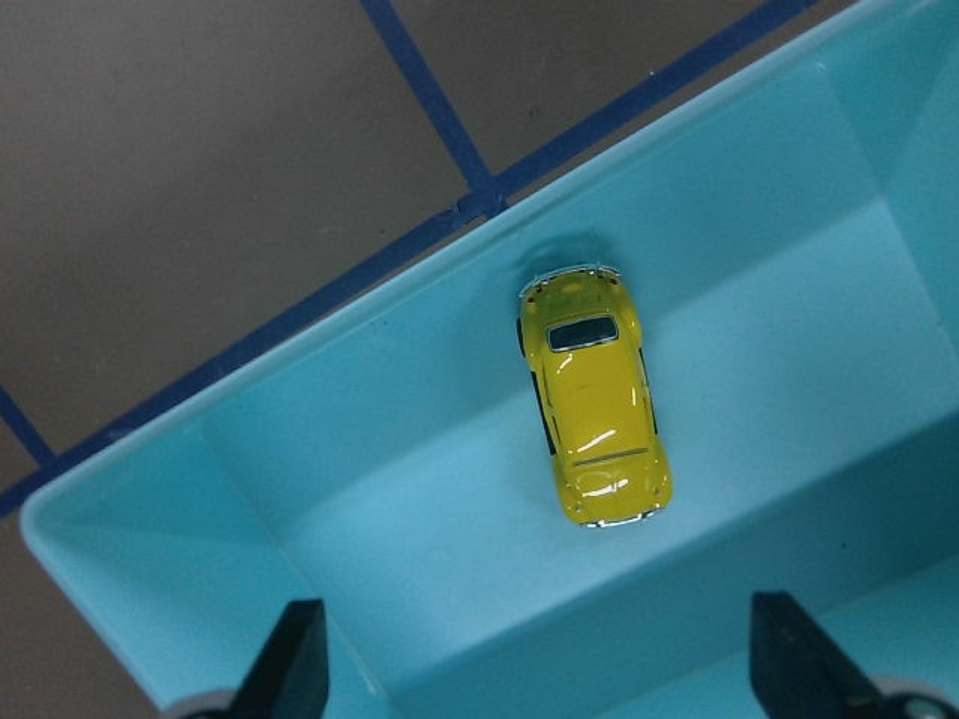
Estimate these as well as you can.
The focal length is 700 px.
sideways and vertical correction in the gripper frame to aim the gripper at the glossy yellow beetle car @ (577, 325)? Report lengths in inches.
To center the glossy yellow beetle car @ (577, 325) on the tool axis, the gripper moves 0.9 in right and 2.3 in up.
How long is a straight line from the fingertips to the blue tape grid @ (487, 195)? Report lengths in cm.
The blue tape grid @ (487, 195) is 17.5 cm away.
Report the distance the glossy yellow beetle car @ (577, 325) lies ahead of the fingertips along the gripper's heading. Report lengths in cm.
I'd say 10.6 cm.
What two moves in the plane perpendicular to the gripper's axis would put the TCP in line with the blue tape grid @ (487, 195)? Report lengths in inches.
The in-plane displacement from the gripper axis to the blue tape grid @ (487, 195) amounts to 0.4 in left and 4.3 in up.
